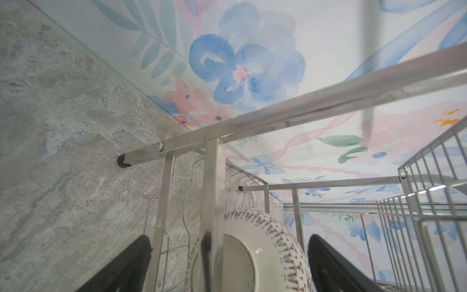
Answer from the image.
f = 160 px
### Given the rack near (396,83), is the white lattice bowl near (276,258) left or right of it in the image? Answer in JSON.
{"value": "left"}

### To get the white lattice bowl near (276,258) onto the rack near (396,83), is the required image direction down or up? Answer in JSON.
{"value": "up"}

### Which way, closer to the camera or farther from it, must the rack near (396,83) be carried to arrive at the white lattice bowl near (276,258)? Answer in JSON.
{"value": "farther"}

